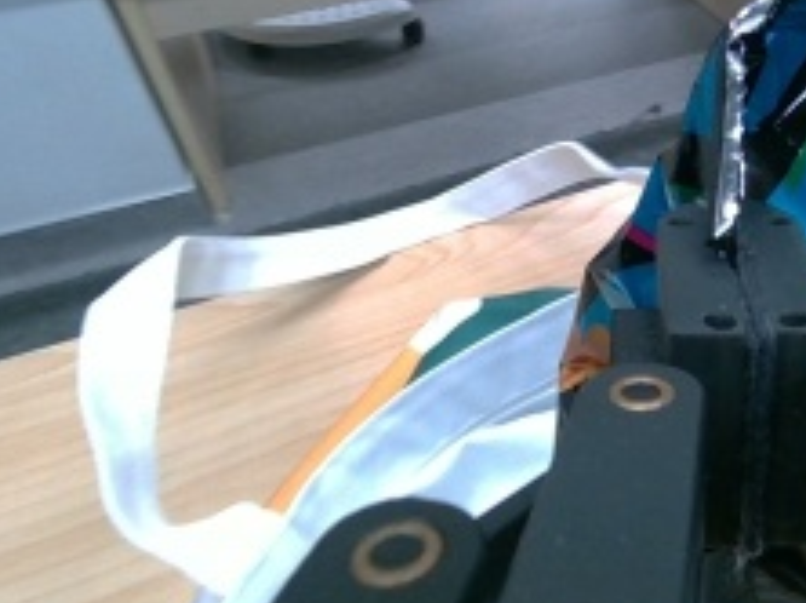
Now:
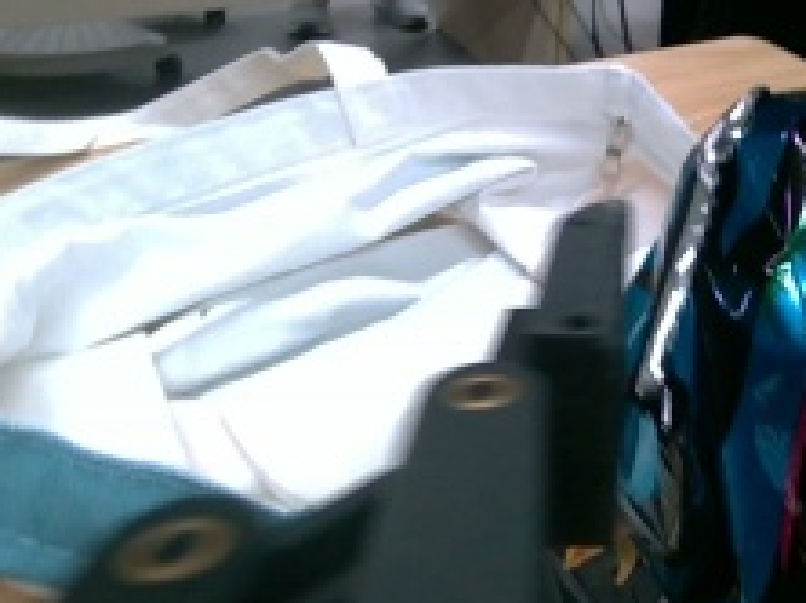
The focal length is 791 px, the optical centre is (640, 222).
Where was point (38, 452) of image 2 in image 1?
out of view
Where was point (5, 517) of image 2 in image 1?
out of view
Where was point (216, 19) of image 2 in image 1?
out of view
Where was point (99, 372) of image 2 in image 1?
out of view
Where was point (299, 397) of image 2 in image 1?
out of view
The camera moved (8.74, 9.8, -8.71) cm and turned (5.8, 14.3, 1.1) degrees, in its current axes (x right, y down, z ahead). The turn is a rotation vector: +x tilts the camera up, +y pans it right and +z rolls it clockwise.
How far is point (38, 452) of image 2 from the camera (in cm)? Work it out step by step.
In image 1: out of view, so can't triangulate
Estimated depth ≈ 16.5 cm
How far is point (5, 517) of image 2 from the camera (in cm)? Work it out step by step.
In image 1: out of view, so can't triangulate
Estimated depth ≈ 16.5 cm
